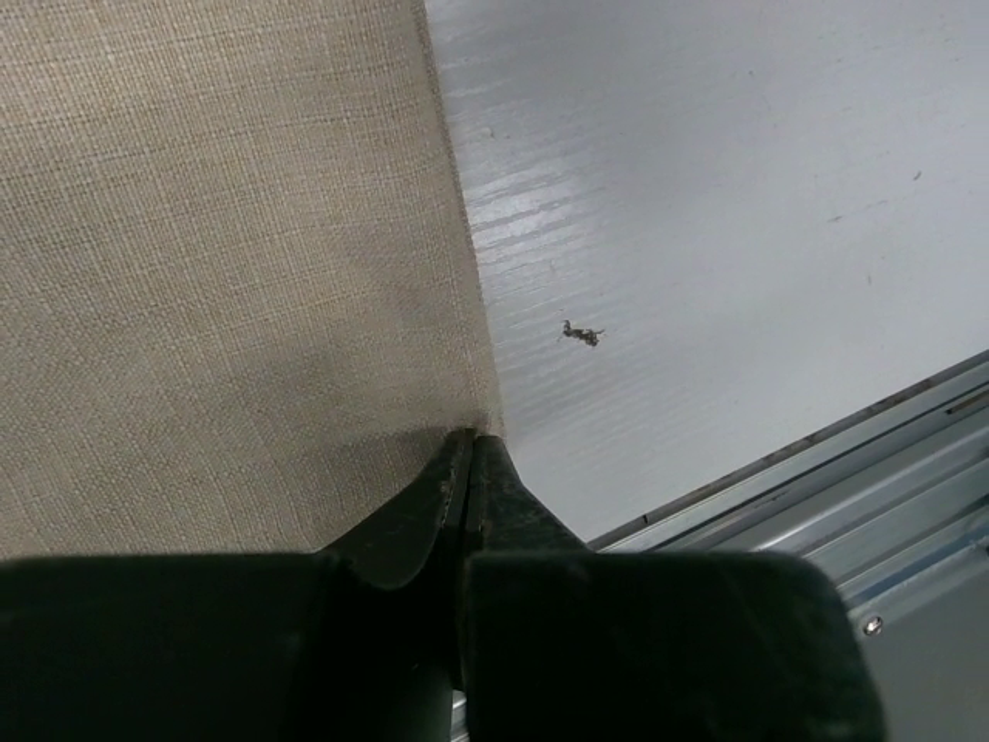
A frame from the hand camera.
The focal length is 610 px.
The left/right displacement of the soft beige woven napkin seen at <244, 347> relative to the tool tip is 50 mm to the left.
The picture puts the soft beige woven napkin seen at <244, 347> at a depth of 132 mm.
